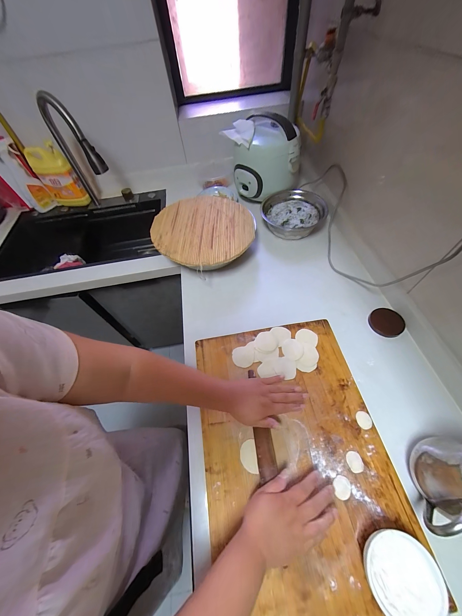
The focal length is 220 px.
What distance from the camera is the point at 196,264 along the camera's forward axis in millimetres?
614

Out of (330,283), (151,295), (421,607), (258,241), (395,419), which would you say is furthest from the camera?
(151,295)

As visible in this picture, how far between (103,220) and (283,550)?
1247mm

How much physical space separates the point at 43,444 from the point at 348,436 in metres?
0.495

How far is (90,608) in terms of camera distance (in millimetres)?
215

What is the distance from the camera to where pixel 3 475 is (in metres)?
0.190

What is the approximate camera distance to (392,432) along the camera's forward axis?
46.4 centimetres

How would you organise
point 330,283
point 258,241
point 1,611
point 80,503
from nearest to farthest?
1. point 1,611
2. point 80,503
3. point 330,283
4. point 258,241

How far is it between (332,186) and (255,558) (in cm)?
106.6

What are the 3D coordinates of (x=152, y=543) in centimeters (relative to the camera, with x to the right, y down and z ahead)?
(-16.4, 49.3, 45.8)

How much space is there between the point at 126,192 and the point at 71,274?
1.515 feet

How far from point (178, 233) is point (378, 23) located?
72.0 cm

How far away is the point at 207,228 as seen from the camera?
27.06 inches

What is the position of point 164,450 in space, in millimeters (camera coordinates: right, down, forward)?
(-192, 413, 630)

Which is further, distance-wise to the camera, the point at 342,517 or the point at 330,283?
the point at 330,283

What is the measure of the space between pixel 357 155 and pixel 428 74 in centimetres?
28.0

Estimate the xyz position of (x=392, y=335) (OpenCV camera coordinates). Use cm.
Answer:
(41.8, 7.2, 56.6)

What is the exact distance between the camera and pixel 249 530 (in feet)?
1.064

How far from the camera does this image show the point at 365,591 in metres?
0.335

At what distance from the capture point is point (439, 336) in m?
0.556

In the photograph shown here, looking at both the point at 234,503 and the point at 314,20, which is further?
the point at 314,20

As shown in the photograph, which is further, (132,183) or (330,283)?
(132,183)

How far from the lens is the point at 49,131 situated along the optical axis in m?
0.749
